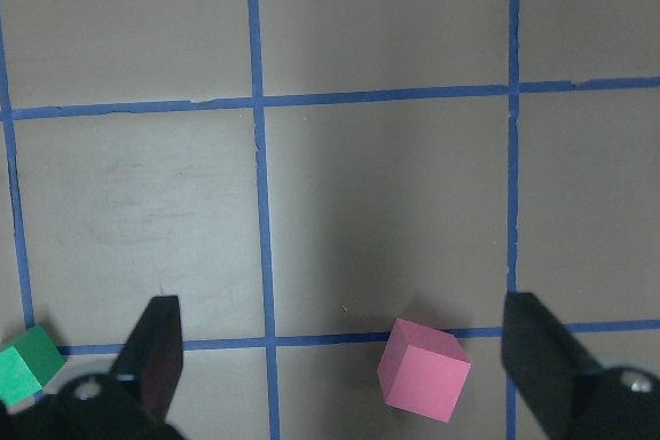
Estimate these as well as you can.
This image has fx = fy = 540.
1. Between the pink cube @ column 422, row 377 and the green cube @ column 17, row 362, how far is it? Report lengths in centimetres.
36.8
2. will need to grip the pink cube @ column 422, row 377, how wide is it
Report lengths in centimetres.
7.9
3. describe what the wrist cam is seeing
A grey surface is marked into a grid with strips of blue tape. A pink cube sits near the bottom, right of centre, and a green cube is at the lower left edge. Two dark gripper fingers reach in from the bottom corners.
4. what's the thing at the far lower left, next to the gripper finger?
a green cube
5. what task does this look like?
probably picking up or moving cubes
